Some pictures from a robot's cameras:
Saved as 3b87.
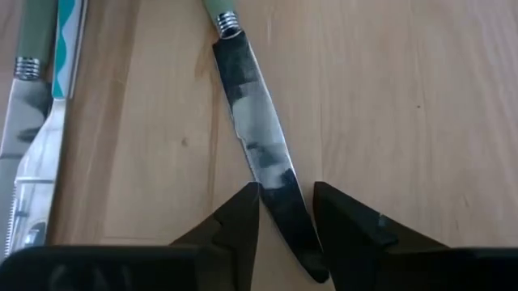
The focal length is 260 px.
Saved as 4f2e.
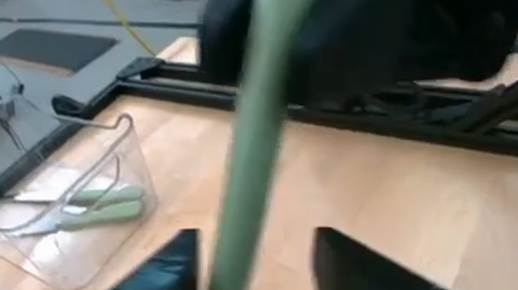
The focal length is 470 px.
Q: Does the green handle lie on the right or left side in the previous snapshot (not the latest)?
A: left
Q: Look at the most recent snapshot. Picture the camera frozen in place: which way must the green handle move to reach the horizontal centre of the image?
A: right
